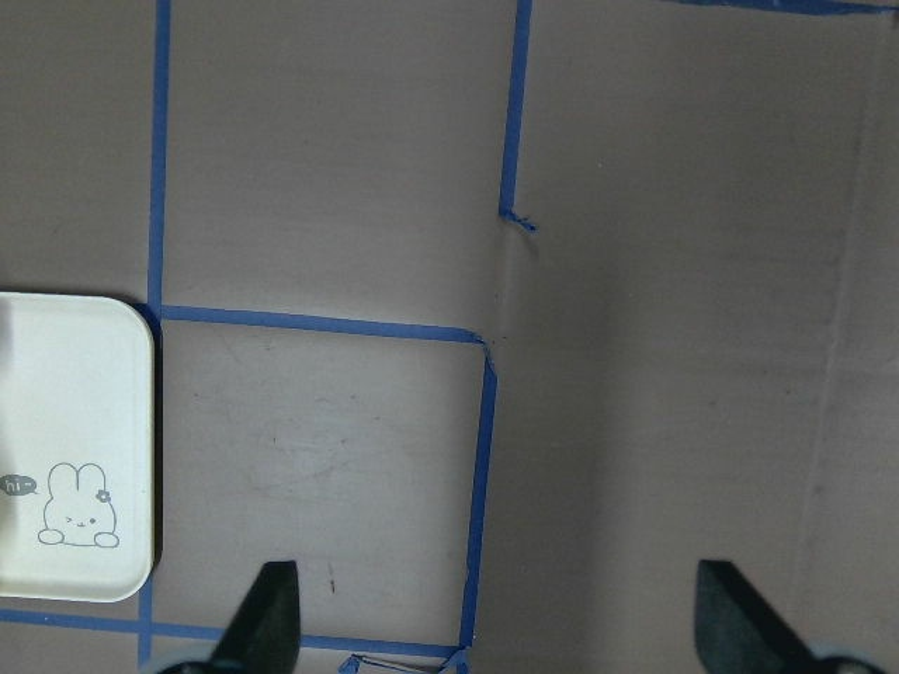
Prompt: Figure out the distance from the fingertips to the bunny drawing.
1: 1226 millimeters 2: 726 millimeters 3: 430 millimeters
Response: 3

